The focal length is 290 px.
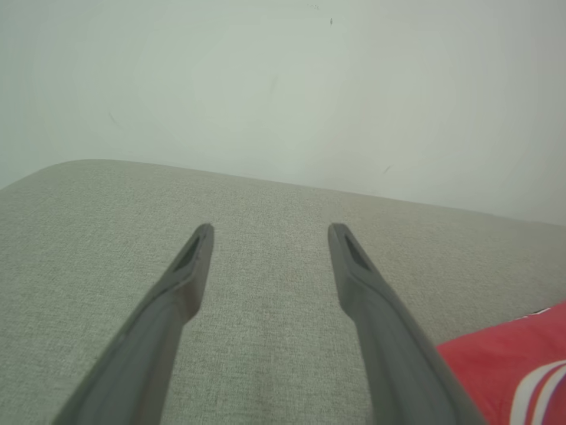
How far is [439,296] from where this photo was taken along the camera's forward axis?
27.3 cm

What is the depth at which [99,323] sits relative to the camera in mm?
191

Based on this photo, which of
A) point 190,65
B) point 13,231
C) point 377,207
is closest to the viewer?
point 13,231

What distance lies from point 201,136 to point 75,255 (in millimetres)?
397

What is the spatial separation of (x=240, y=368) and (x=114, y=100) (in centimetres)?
57.7

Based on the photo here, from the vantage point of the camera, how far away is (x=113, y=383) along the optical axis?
0.170 feet

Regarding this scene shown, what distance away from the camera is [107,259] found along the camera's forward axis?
0.242m

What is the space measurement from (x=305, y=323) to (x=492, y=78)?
609 mm

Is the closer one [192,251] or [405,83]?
[192,251]

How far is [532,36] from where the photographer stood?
52.7 cm

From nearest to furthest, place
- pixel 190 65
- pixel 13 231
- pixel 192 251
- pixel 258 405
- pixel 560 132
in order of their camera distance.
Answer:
pixel 192 251 → pixel 258 405 → pixel 13 231 → pixel 190 65 → pixel 560 132

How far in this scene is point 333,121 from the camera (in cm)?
58.2

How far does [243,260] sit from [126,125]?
0.470 m

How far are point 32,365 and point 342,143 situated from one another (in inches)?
22.61

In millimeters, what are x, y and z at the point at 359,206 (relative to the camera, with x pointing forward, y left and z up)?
(416, -108, 8)

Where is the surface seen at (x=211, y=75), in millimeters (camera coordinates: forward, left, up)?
(536, 135, 257)

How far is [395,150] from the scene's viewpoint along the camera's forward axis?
2.011 ft

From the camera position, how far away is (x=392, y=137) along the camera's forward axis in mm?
601

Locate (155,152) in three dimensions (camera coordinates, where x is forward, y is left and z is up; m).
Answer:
(0.595, 0.270, 0.127)

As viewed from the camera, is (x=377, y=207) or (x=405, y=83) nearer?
(x=377, y=207)

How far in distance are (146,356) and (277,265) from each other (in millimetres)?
212

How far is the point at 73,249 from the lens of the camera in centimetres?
24.6

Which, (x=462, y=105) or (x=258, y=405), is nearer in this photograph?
(x=258, y=405)
